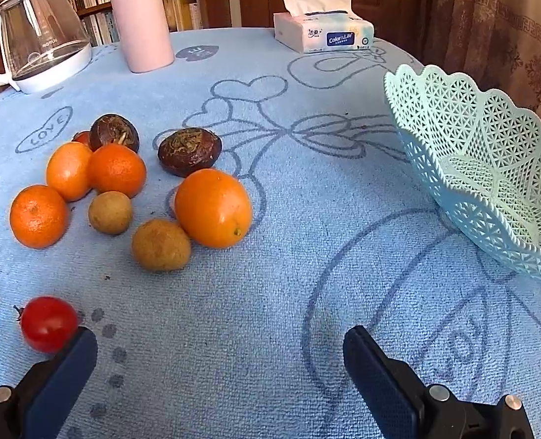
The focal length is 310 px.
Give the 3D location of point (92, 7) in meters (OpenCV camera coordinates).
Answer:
(-0.735, -1.001, 0.949)

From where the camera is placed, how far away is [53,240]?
0.14 metres

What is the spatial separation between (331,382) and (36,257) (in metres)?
0.18

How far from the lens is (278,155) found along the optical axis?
0.21 meters

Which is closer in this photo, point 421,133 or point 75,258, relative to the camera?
point 75,258

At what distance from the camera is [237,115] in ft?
0.80

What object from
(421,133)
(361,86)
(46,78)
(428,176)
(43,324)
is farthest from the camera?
(46,78)

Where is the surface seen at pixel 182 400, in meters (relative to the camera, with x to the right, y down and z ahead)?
(-0.032, 0.071, 0.100)

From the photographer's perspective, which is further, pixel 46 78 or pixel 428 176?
pixel 46 78

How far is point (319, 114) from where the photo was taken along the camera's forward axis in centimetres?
24.8

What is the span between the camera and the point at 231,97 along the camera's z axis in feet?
0.88

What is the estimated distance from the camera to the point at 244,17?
3.660ft

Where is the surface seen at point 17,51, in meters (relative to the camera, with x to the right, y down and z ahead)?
(-0.384, -0.290, 0.302)

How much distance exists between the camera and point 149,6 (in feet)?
0.92

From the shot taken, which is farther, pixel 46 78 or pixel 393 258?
pixel 46 78

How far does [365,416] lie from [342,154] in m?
0.17

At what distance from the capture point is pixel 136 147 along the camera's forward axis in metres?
0.20

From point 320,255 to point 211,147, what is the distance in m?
0.10

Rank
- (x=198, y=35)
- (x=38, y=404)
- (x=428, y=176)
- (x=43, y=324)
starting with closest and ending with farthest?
1. (x=38, y=404)
2. (x=43, y=324)
3. (x=428, y=176)
4. (x=198, y=35)

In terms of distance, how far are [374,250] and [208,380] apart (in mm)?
104

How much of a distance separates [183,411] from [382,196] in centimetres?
16.1

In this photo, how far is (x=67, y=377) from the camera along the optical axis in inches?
2.66

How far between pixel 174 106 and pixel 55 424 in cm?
26.3
